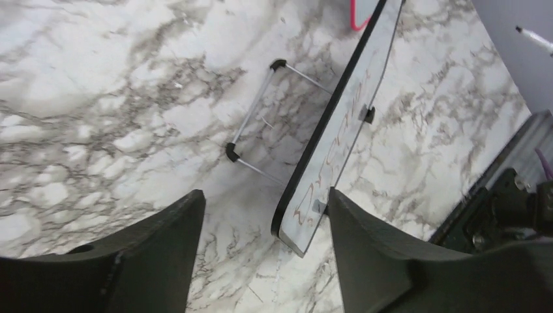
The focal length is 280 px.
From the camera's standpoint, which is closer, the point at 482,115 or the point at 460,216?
the point at 460,216

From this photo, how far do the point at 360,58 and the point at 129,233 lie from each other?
0.184 meters

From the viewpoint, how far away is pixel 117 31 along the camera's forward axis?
0.323 meters

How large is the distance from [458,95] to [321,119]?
0.490 m

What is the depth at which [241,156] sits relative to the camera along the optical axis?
1.175ft

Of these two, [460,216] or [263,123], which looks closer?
[263,123]

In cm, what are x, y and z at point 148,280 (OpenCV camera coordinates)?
(-3.9, 3.6, 8.3)

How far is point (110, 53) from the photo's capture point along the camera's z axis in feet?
1.039

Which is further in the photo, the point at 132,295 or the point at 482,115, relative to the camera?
the point at 482,115

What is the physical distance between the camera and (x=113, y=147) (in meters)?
0.305

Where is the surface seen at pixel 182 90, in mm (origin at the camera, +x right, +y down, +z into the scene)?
(-117, -84, 342)

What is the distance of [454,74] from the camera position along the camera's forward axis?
0.547 meters

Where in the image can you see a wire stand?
(254,107)

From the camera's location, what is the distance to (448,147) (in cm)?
51.1

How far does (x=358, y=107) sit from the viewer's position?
1.025 feet

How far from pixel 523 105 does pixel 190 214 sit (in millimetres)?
783

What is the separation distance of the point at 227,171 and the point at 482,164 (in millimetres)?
496

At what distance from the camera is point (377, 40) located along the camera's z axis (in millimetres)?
249
